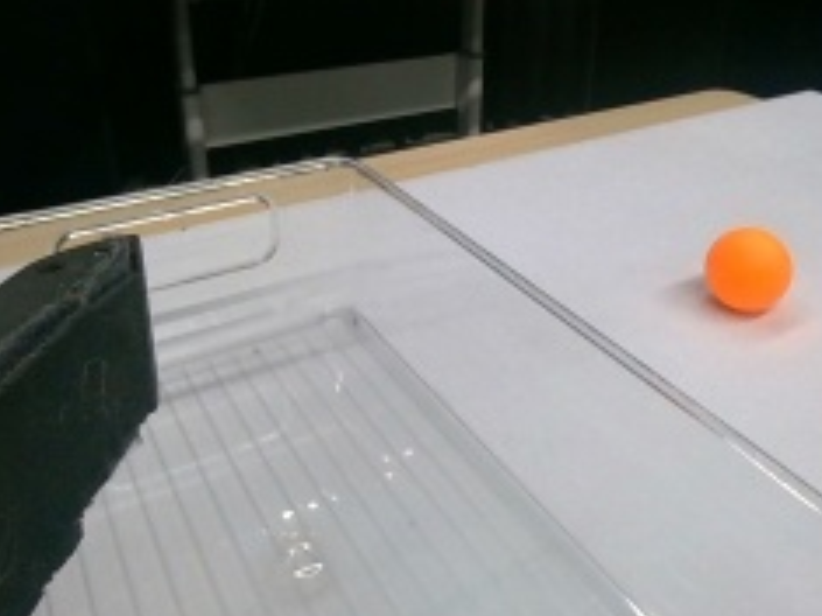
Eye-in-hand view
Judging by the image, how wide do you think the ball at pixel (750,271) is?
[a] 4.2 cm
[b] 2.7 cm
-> a
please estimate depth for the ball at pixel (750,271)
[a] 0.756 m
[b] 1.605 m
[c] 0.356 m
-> c
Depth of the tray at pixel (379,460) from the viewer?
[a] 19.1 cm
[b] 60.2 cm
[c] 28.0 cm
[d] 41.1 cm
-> c
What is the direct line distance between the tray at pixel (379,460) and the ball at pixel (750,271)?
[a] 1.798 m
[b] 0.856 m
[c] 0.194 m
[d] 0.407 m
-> c
